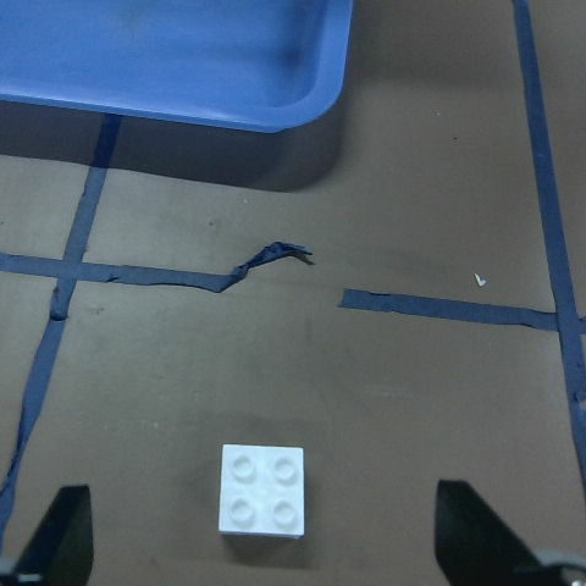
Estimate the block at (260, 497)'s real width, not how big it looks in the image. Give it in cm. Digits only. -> 3.1
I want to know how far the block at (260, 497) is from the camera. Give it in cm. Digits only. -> 21.3
